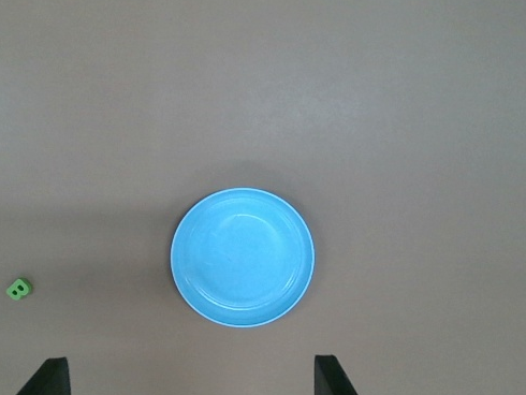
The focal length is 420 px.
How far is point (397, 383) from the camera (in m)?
0.618
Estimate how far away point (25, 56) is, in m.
0.562
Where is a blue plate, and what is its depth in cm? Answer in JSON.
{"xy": [242, 246], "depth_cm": 59.0}
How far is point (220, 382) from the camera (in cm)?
62.4
